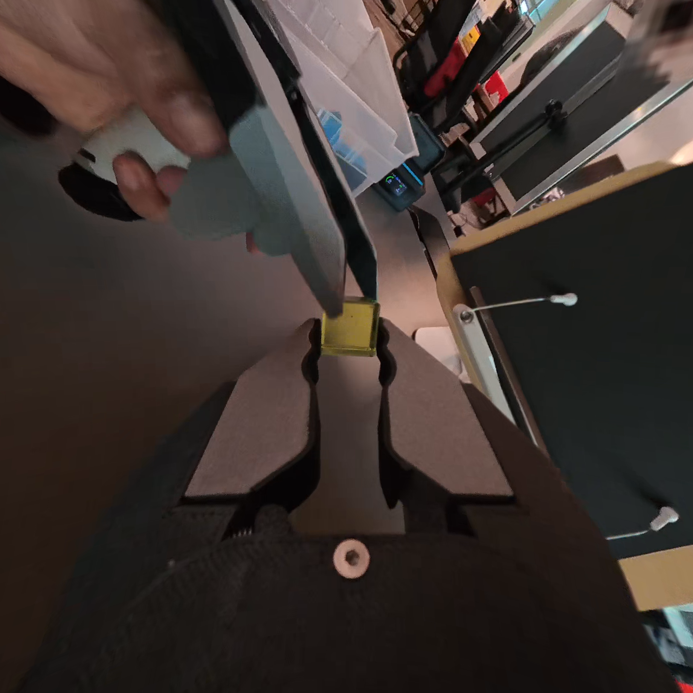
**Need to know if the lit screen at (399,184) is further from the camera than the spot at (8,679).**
Yes.

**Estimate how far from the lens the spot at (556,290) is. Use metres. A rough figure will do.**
About 0.27 metres from the camera.

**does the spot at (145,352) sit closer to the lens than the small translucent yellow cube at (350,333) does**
No.

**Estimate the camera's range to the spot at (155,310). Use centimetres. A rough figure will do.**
18 centimetres or so.

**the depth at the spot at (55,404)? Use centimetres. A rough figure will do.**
It's 14 centimetres away.

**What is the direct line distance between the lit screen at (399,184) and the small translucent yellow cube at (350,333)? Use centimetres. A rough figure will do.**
Just about 38 centimetres.

